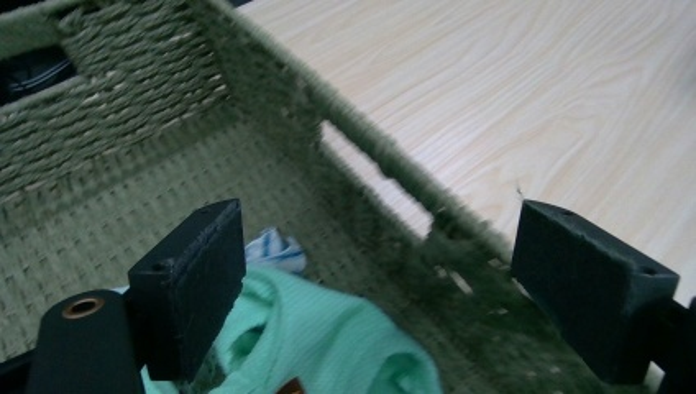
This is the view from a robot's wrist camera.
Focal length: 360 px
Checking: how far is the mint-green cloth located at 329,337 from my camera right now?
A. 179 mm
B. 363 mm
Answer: A.
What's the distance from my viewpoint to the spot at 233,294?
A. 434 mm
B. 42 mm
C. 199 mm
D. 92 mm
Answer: D.
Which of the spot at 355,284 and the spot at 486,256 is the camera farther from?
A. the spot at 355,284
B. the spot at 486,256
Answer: A.
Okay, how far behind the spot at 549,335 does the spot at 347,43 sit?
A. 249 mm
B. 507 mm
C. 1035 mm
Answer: A.
